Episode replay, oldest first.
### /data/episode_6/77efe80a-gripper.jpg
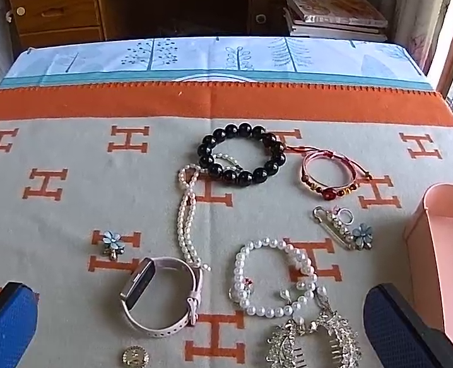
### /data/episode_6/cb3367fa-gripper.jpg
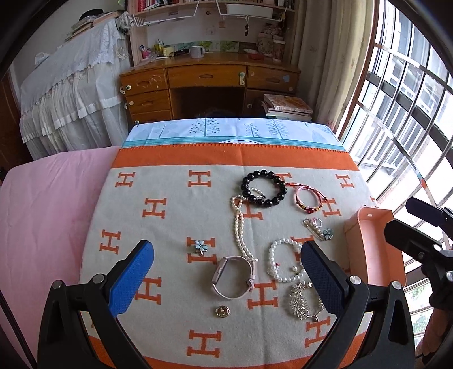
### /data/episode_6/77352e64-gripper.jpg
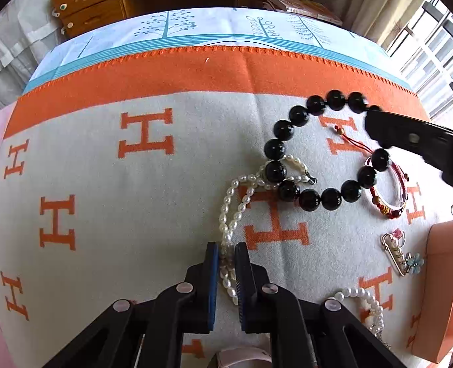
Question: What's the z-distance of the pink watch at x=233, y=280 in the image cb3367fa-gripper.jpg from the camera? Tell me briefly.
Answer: It's roughly 23.5 cm from the lens.

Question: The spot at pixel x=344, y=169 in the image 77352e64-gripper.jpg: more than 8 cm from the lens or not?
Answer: yes

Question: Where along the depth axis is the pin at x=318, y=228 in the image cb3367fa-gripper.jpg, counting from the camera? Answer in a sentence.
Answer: The pin at x=318, y=228 in the image cb3367fa-gripper.jpg sits about 28.5 cm away.

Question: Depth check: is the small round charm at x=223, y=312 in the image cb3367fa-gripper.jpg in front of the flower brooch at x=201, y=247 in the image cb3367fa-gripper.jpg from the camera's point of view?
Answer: yes

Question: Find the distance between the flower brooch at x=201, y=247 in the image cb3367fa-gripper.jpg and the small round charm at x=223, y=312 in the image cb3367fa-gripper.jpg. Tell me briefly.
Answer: Close to 10.4 cm.

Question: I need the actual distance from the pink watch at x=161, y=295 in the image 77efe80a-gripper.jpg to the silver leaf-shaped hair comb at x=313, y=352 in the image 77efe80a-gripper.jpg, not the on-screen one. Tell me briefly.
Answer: Estimated: 13.0 cm.

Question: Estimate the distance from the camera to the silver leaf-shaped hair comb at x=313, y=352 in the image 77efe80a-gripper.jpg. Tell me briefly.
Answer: Roughly 27.5 cm from the viewpoint.

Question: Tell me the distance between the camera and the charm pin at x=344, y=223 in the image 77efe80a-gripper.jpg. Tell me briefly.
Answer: Approximately 35.6 cm.

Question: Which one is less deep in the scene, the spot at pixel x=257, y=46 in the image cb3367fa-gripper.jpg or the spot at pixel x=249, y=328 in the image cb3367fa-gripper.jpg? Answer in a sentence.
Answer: The spot at pixel x=249, y=328 in the image cb3367fa-gripper.jpg is the nearer one.

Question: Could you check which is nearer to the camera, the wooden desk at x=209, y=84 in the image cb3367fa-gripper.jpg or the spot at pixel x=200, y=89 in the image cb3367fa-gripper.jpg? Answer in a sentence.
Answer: That would be the wooden desk at x=209, y=84 in the image cb3367fa-gripper.jpg.

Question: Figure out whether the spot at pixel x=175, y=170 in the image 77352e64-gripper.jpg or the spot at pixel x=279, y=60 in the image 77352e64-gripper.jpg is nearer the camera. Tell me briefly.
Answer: Closer: the spot at pixel x=175, y=170 in the image 77352e64-gripper.jpg

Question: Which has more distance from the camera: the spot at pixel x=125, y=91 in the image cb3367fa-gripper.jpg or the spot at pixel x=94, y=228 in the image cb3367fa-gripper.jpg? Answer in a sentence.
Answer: The farther one is the spot at pixel x=125, y=91 in the image cb3367fa-gripper.jpg.

